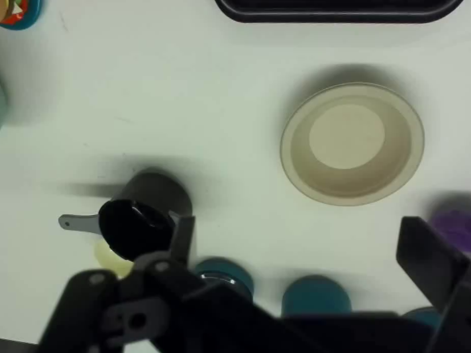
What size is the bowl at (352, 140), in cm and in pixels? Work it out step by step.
Physical span ≈ 15.6 cm
Edge pixels: (281, 144), (423, 144)
Span in pixels = 423 − 281 = 142 px
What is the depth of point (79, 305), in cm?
9.7
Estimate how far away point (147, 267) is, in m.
0.11
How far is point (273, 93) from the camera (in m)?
0.45
